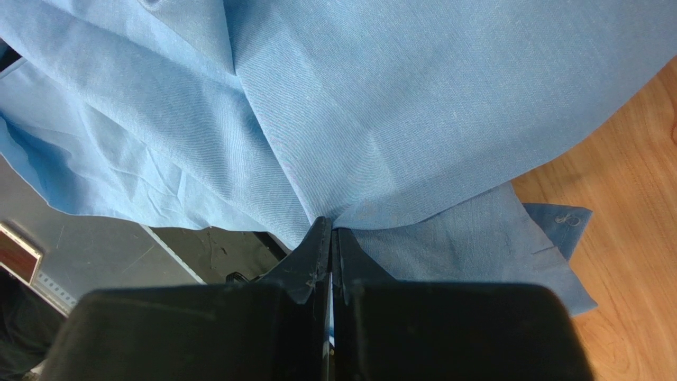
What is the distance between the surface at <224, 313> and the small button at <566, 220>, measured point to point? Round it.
~0.18 meters
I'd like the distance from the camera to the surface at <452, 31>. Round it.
~0.11 meters
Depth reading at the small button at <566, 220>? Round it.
~0.16 meters
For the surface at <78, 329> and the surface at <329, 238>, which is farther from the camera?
the surface at <329, 238>
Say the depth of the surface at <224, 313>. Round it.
~0.03 meters
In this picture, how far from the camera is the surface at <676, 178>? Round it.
~0.16 meters
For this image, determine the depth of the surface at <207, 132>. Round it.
~0.17 meters
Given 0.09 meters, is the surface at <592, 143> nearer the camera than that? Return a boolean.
false
